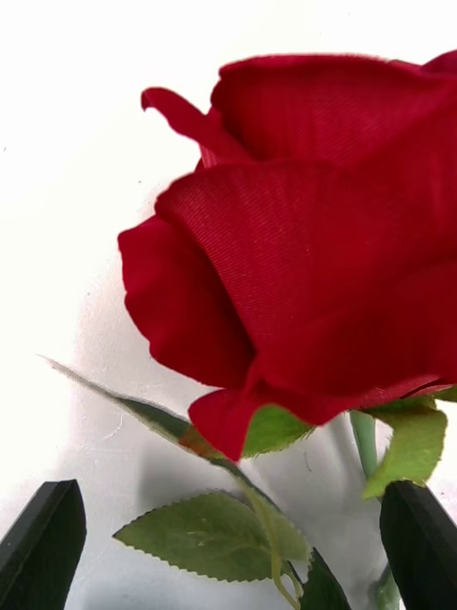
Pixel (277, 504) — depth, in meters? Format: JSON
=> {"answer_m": 0.113}
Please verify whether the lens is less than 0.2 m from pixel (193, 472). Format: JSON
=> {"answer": true}
